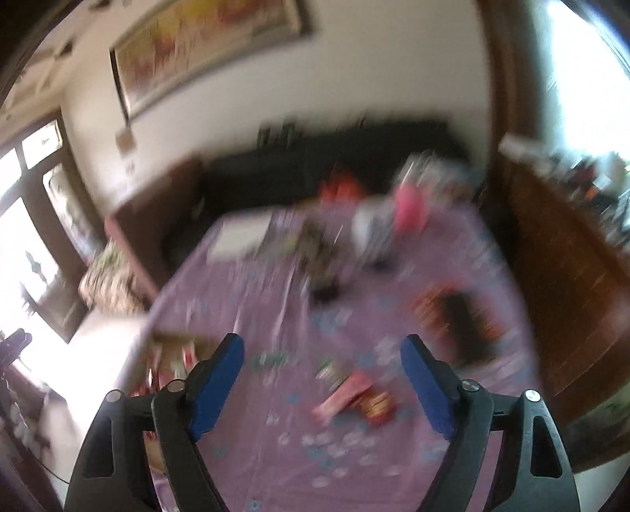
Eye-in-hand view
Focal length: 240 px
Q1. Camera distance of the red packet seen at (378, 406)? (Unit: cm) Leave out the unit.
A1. 31.9

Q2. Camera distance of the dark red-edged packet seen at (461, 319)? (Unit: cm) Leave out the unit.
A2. 39.4

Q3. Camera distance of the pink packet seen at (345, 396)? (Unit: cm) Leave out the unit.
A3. 33.4

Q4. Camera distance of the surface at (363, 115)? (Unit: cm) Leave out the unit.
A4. 139.0

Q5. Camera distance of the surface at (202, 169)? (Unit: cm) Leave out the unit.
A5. 172.0

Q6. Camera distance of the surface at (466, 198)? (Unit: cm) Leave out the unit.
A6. 98.8

